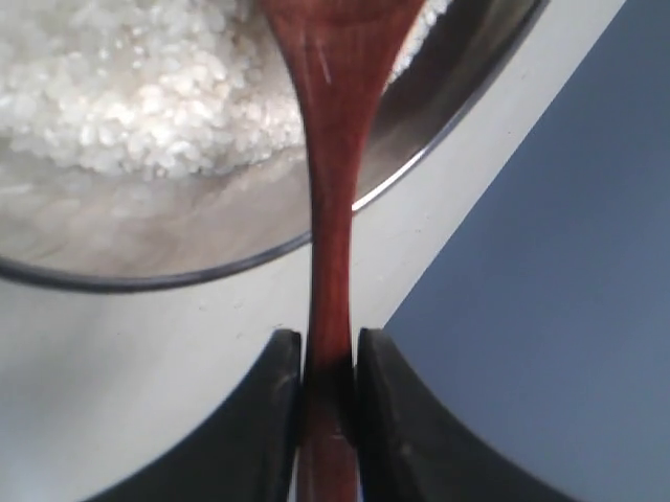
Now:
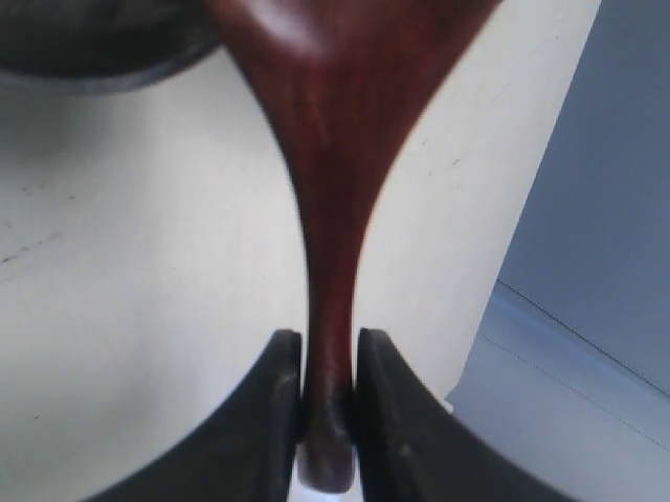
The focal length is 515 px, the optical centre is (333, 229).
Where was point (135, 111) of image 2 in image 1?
out of view
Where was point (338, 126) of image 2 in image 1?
moved
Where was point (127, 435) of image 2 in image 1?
out of view
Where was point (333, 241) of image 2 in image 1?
moved
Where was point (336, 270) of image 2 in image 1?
moved
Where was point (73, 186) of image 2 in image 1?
out of view
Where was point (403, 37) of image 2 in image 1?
moved
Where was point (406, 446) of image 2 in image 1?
on the gripper
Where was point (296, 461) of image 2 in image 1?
moved
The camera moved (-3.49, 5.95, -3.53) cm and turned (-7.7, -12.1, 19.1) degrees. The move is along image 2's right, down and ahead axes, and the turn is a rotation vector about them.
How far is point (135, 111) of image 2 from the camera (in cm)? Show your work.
Match in image 1: out of view, so can't triangulate
Depth by eye ≈ 15.6 cm
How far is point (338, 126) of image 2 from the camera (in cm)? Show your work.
Match in image 1: it moved, so can't triangulate
Depth by eye ≈ 7.8 cm
